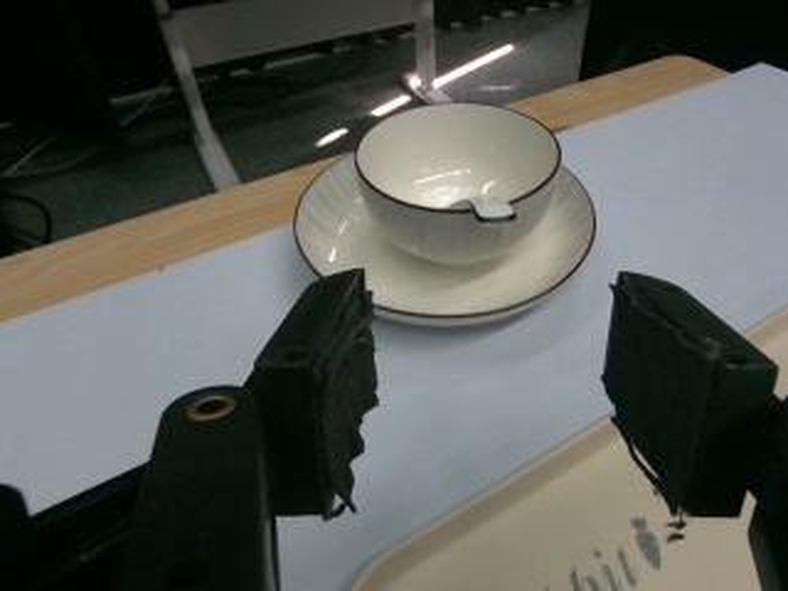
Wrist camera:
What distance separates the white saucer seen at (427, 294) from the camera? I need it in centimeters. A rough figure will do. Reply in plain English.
In camera coordinates, the white saucer seen at (427, 294) has a depth of 31 cm.
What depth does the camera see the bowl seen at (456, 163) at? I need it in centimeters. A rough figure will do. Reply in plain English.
From where the picture was taken, the bowl seen at (456, 163) is about 34 cm away.
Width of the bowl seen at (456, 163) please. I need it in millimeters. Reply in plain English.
The breadth of the bowl seen at (456, 163) is about 98 mm.
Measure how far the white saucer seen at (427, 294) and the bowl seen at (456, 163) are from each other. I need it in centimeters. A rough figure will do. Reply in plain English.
Measured point to point, the white saucer seen at (427, 294) and the bowl seen at (456, 163) are 9 cm apart.
